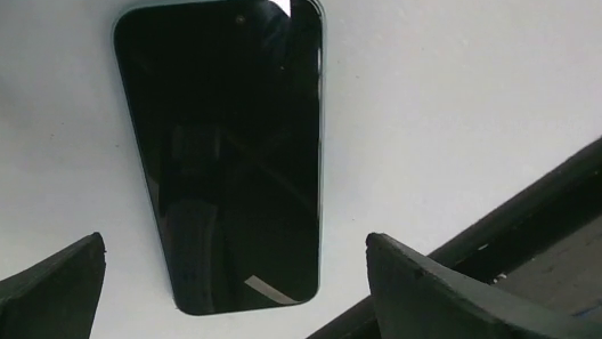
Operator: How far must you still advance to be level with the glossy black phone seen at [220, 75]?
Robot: Approx. 5.0 centimeters.
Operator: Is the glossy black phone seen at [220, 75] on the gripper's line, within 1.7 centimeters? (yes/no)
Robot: No.
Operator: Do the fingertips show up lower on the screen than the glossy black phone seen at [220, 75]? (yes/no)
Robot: Yes.
